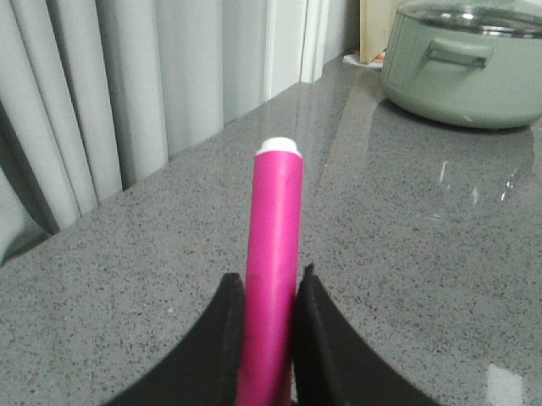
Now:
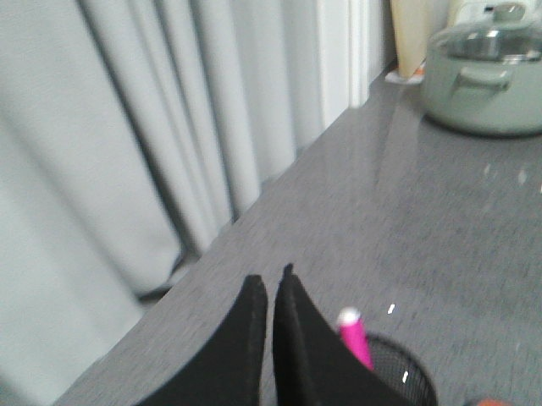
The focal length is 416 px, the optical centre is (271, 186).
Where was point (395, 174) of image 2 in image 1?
[343, 156]
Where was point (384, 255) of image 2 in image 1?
[316, 253]
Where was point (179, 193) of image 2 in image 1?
[21, 132]
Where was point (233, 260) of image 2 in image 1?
[101, 244]
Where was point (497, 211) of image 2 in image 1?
[464, 210]
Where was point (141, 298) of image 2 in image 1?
out of view
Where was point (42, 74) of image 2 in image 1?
out of view
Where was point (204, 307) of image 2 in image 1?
[32, 310]
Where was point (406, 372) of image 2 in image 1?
out of view
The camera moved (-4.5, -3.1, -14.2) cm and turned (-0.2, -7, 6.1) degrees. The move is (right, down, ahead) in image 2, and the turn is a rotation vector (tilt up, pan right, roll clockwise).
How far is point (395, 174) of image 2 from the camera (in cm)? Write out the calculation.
Match in image 1: (343, 156)
Lens distortion: small
Without the rotation = (343, 156) rotated by (0.2, 7, -6.1) degrees = (393, 143)
Disparity in y = 143 − 174 = -31 px
Pixels from centre = 143 − 186 = -43 px
Depth = (focal length × move down − pixels from centre × move ahead) / disparity = (416 × (-3.1) − (-43) × (-14.2)) / (-31) = (-1289.6 − 610.6) / (-31) = -1900.2 / (-31) = 61.3 cm
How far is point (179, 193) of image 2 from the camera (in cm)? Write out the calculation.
Match in image 1: (21, 132)
Lens distortion: small
Without the rotation = (21, 132) rotated by (0.2, 7, -6.1) degrees = (82, 157)
Disparity in x = 82 − 179 = -97 px
Pixels from centre = 82 − 271 = -189 px
Depth = (focal length × move right − pixels from centre × move ahead) / disparity = (416 × (-4.5) − (-189) × (-14.2)) / (-97) = (-1872 − 2683.8) / (-97) = -4555.8 / (-97) = 47.0 cm
